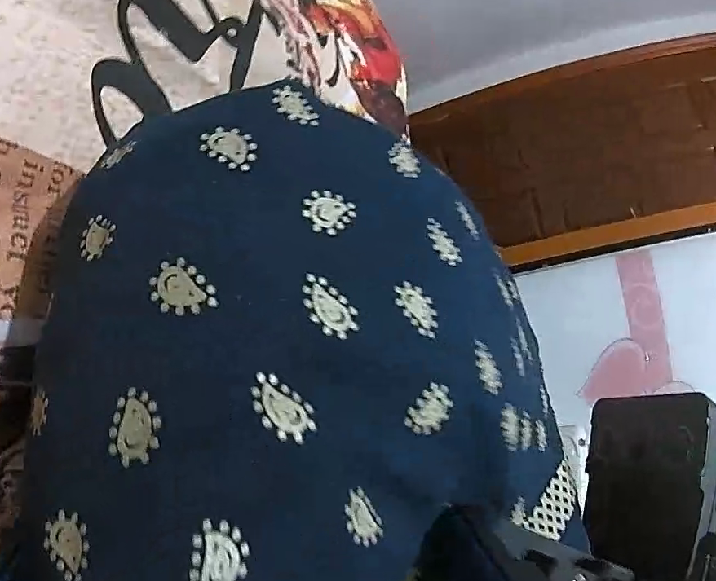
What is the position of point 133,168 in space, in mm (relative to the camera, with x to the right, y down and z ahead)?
(-51, -30, 107)

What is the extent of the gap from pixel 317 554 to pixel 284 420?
0.025 meters

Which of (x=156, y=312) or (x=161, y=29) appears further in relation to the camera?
(x=161, y=29)

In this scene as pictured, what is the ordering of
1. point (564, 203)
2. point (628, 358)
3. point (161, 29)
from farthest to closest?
point (564, 203) > point (628, 358) > point (161, 29)

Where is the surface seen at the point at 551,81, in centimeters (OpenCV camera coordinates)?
(86.7, -91.4, 193.1)

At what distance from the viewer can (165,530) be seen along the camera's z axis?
0.224ft

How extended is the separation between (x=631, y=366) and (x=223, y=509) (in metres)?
1.294

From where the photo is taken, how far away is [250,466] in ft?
0.254

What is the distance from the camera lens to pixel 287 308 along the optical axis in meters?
0.094

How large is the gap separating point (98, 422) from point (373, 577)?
0.193 ft

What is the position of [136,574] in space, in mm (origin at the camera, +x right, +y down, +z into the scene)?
(-34, 45, 65)

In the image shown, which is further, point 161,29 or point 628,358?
point 628,358

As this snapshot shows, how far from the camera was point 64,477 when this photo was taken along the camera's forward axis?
2.91 inches

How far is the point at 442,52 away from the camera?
1.950 m

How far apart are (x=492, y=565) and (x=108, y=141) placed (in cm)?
16.3

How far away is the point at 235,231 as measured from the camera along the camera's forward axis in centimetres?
9.8

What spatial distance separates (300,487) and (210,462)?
1.6 centimetres

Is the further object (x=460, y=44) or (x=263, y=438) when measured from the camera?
(x=460, y=44)

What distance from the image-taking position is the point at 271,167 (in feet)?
0.359

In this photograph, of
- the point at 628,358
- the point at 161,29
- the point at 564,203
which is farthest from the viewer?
the point at 564,203

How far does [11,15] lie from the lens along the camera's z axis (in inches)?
4.40

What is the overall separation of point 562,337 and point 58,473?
1291mm

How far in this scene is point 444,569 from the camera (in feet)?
0.323
